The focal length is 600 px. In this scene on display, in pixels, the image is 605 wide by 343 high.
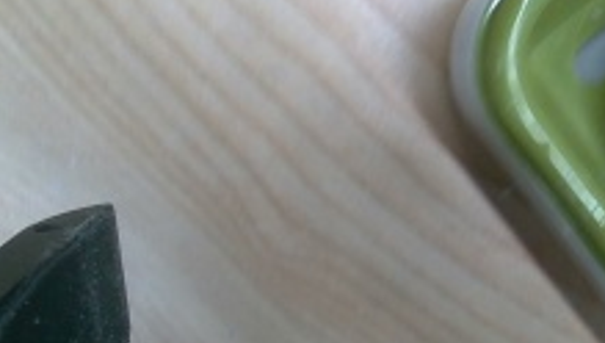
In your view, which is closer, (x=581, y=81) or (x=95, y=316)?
(x=95, y=316)

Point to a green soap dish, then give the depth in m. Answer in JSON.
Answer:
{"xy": [529, 89], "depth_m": 0.109}

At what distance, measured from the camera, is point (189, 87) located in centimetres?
14.7

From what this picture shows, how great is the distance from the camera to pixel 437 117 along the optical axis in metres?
0.148

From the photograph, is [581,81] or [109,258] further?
[581,81]

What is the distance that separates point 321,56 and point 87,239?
7.9 cm

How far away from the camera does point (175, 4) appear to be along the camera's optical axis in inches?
5.65

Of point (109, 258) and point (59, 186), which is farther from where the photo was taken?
point (59, 186)

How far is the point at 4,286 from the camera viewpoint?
70mm

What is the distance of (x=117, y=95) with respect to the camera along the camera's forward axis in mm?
148

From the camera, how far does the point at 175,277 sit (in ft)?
0.513

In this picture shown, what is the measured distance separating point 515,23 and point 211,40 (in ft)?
0.232

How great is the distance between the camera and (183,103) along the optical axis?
0.485 feet

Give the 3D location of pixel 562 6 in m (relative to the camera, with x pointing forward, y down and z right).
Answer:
(0.122, -0.034, 0.054)

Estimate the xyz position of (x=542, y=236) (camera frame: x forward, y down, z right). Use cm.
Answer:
(15.5, 1.7, 6.5)

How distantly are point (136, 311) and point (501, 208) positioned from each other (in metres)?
0.099

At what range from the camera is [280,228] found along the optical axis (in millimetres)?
154

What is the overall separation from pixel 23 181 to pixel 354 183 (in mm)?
80
